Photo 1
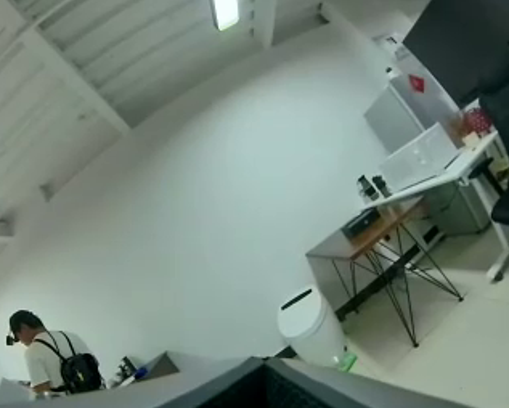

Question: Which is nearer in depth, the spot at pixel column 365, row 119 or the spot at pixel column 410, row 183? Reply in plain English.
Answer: The spot at pixel column 410, row 183, it seems.

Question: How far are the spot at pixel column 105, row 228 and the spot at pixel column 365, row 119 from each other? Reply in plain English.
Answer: Around 9.1 ft.

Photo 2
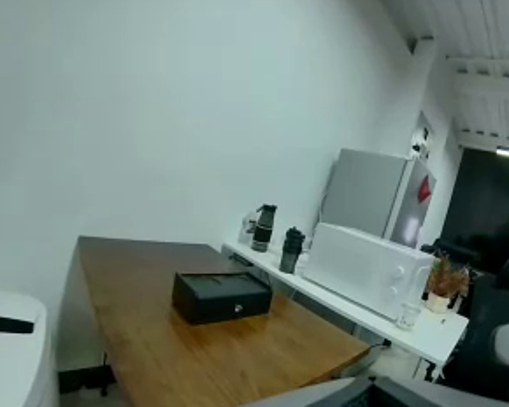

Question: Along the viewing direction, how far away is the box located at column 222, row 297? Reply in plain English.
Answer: Depth: 2.2 ft.

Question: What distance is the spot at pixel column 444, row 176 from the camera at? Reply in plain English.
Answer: Approximately 10.3 ft.

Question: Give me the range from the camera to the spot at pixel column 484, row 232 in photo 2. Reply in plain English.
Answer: Depth: 3.4 ft.

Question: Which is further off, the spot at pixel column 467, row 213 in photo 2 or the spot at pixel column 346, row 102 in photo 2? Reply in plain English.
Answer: The spot at pixel column 346, row 102 in photo 2 is deeper.

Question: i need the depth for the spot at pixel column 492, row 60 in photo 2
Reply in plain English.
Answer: The camera is 5.5 ft from the spot at pixel column 492, row 60 in photo 2.

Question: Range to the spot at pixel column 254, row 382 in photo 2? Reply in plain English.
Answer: About 1.5 ft from the camera.

